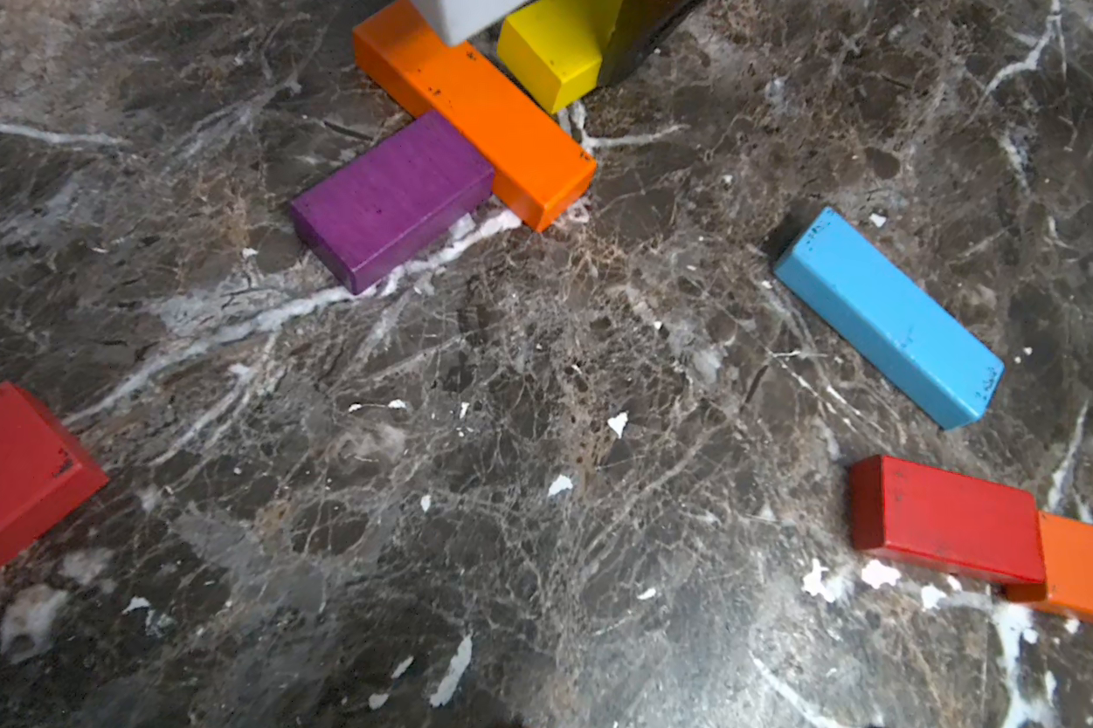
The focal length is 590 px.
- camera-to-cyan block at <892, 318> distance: 21.2 cm.
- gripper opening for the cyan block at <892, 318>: 3.2 cm.
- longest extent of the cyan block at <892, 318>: 8.7 cm.
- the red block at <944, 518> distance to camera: 19.1 cm.
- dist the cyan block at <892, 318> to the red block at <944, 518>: 6.8 cm.
